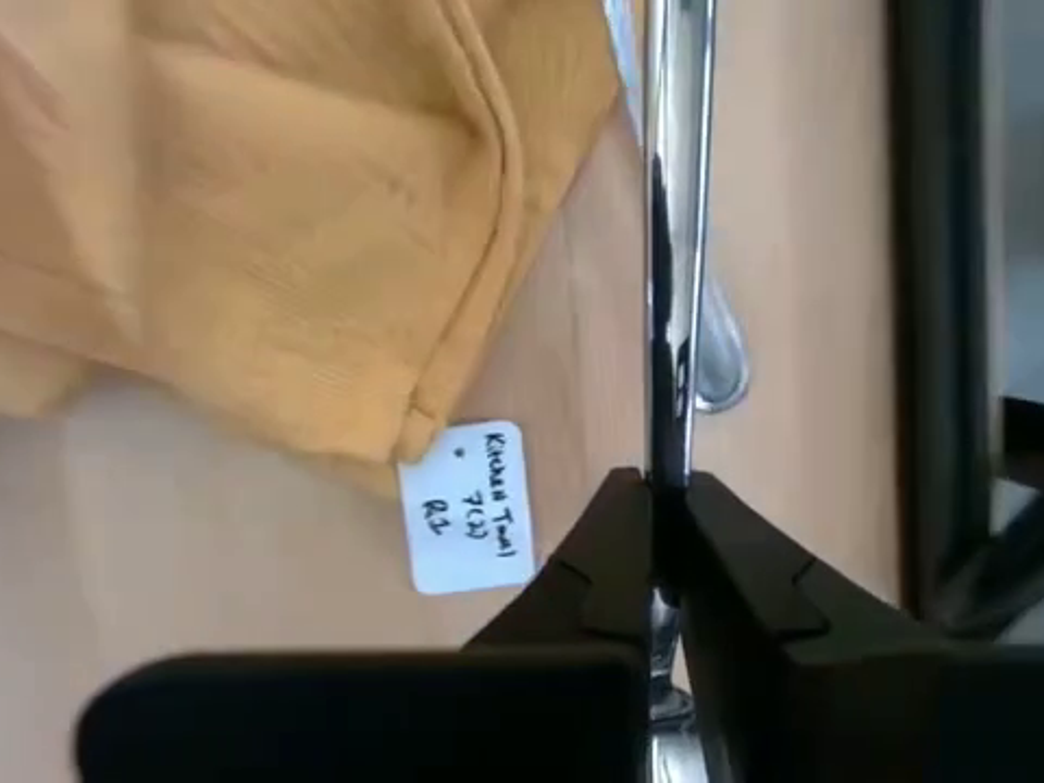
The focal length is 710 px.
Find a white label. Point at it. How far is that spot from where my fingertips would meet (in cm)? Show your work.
Where the fingertips would meet: at (653, 513), depth ≈ 10.9 cm
White label: at (475, 512), depth ≈ 19.7 cm
Ahead = object depth − fingertip depth = 19.7 − 10.9 = 8.8 cm
Right of the fingertips ≈ -4.1 cm
Down from the fingertips ≈ 1.5 cm
Distance = √(ahead² + right² + down²) = √(8.8² + (-4.1)² + 1.5²) = 9.8 cm
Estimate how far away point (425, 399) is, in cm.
18.3
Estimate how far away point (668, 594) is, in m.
0.097
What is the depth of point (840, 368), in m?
0.217
